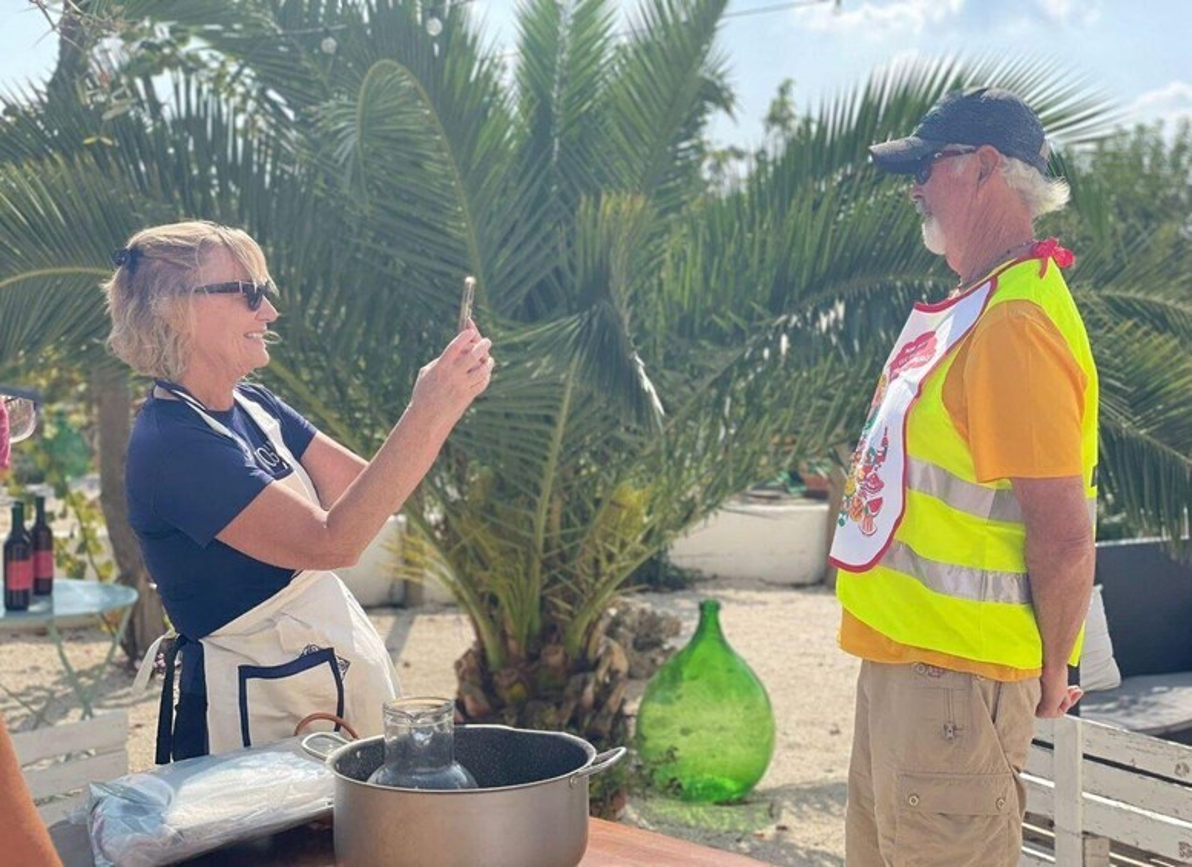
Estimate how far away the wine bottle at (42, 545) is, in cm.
562.1
